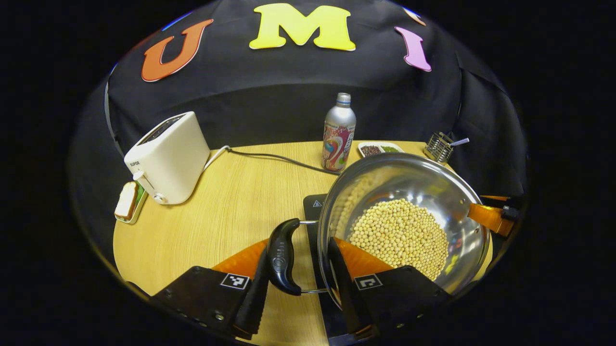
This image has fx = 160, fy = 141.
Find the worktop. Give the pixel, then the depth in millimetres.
<231, 202>, 268 millimetres

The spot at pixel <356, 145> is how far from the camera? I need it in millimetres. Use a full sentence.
The camera is separated from the spot at pixel <356, 145> by 409 millimetres.

